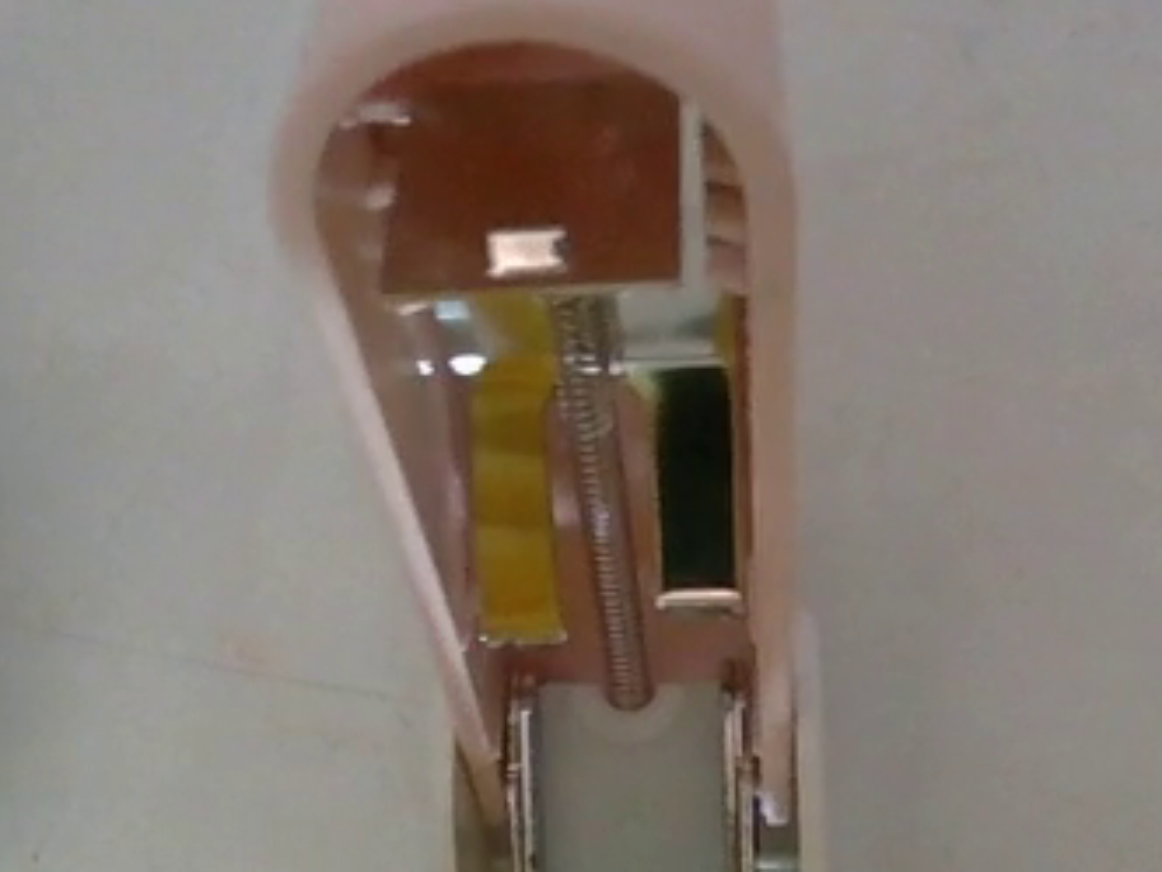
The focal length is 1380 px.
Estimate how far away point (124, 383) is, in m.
0.12
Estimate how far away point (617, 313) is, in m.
0.07
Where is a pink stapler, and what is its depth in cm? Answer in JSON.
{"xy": [540, 148], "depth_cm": 5.9}
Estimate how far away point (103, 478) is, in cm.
12.4
